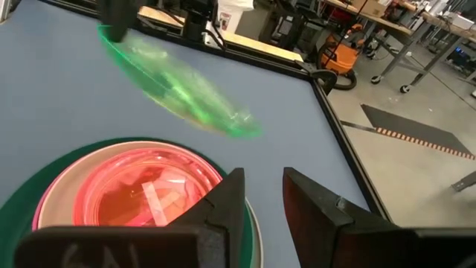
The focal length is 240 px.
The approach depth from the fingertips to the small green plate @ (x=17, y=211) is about 0.09m.
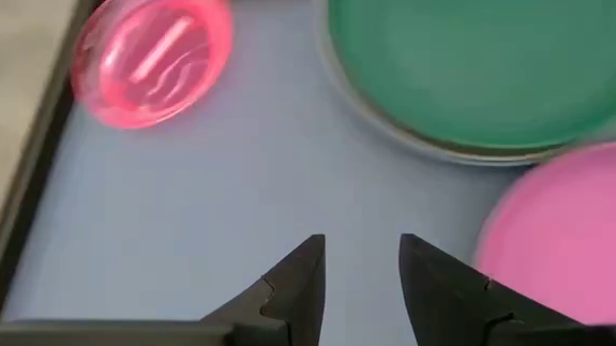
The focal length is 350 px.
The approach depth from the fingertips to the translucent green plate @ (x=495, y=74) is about 0.17m.
